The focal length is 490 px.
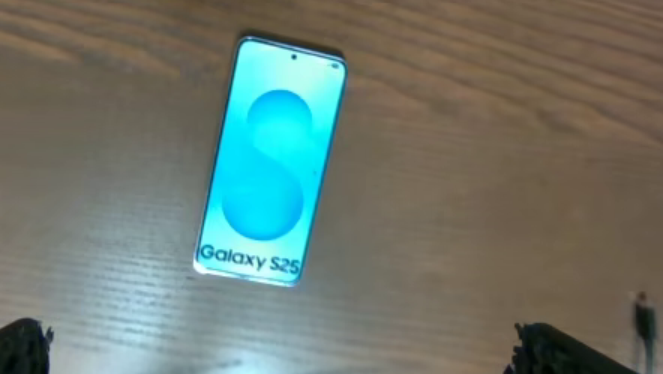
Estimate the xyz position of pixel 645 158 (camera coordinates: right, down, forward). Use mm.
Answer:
(226, -21, 377)

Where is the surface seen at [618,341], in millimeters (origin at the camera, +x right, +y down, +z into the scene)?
(220, 119, 401)

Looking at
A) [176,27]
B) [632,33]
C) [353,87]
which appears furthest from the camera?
[632,33]

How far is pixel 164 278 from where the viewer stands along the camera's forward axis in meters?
0.303

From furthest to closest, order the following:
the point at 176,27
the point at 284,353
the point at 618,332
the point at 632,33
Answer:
the point at 618,332, the point at 632,33, the point at 284,353, the point at 176,27

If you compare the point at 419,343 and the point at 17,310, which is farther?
the point at 419,343

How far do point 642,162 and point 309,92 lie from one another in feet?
0.836

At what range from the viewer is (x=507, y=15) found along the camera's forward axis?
1.085ft

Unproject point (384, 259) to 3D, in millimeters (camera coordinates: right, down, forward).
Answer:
(35, 49, 339)

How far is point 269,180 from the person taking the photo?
0.299 metres

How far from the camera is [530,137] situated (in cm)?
35.1

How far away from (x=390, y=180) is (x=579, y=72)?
15.2 cm

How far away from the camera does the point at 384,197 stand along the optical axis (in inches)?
13.05

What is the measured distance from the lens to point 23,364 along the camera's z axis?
8.7 centimetres

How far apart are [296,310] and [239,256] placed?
58 mm

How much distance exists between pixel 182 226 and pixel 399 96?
0.162 metres

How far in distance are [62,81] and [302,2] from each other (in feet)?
0.494

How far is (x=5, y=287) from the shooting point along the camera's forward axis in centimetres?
27.9

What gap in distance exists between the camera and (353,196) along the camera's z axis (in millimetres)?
326

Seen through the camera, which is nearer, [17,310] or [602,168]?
[17,310]

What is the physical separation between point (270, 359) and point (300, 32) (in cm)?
21.7

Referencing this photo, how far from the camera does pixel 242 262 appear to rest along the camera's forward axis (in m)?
0.306
